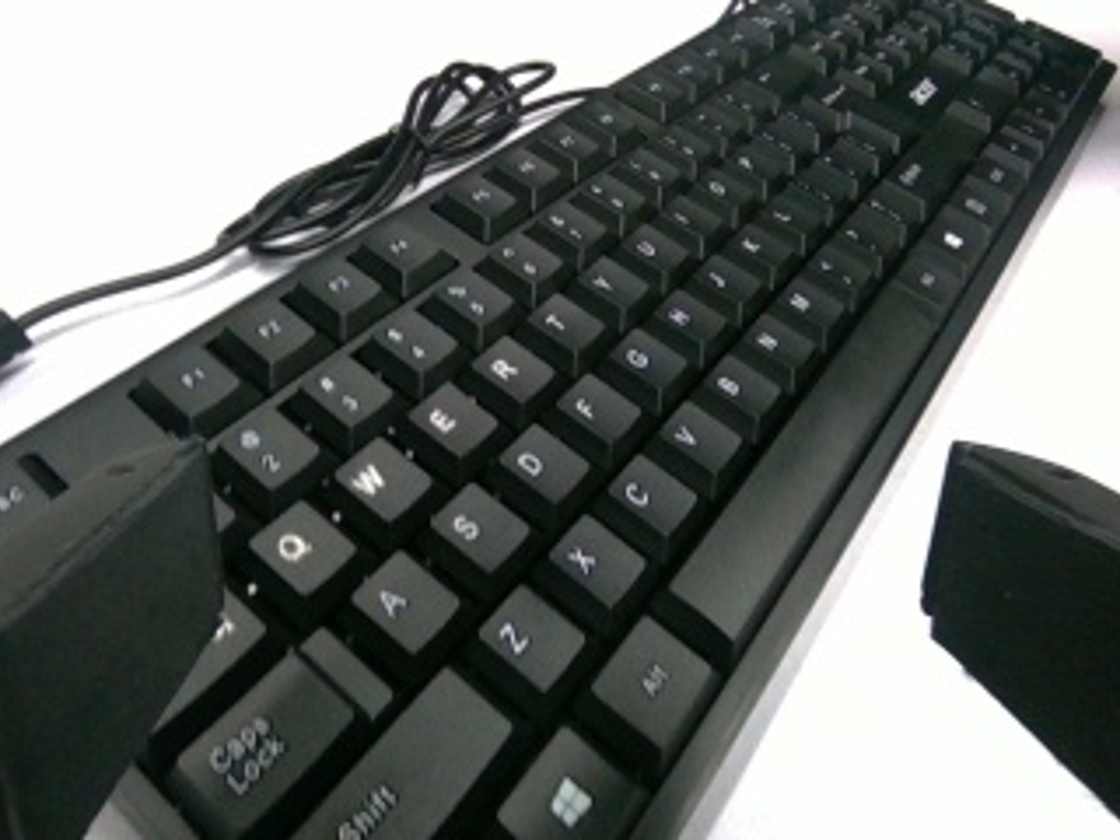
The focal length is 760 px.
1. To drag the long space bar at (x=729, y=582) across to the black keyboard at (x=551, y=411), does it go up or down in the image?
up
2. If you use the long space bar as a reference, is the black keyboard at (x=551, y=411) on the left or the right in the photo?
left
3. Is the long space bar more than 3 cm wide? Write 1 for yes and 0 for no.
0
